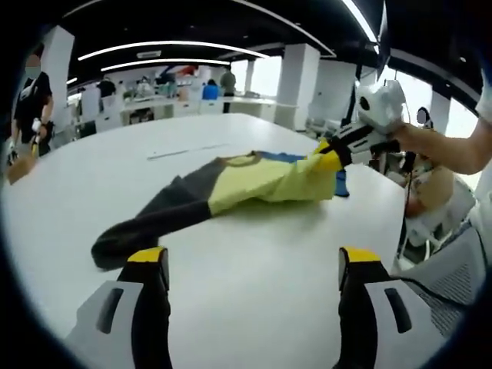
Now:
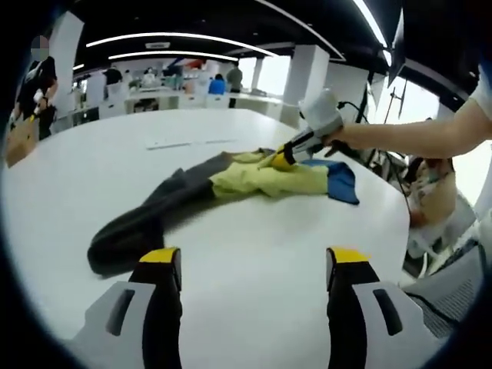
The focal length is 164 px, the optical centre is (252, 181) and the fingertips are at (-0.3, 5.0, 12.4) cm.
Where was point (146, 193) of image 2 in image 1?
[147, 201]
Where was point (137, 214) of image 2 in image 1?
[138, 220]
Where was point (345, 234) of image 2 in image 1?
[344, 230]
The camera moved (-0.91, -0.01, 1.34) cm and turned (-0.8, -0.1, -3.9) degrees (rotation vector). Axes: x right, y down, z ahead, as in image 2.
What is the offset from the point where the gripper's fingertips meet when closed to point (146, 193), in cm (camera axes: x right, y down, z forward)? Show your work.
Same point in image 1: (147, 201)
Lens distortion: too large to triangulate
Estimated depth: about 23.7 cm
Right of the camera: about -18.2 cm
Down from the camera: about 2.1 cm
Offset = (right, down, depth) - fingertips = (-18.2, 2.1, 23.7) - (-0.3, 5.0, 12.4) = (-17.9, -2.9, 11.3) cm
Between the fingers? no
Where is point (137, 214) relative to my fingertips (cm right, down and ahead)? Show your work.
Same point in image 1: (138, 220)
Lens distortion: too large to triangulate
Estimated depth: about 18.1 cm
Right of the camera: about -15.8 cm
Down from the camera: about 4.7 cm
Offset = (right, down, depth) - fingertips = (-15.8, 4.7, 18.1) - (-0.3, 5.0, 12.4) = (-15.5, -0.3, 5.7) cm
Between the fingers? no
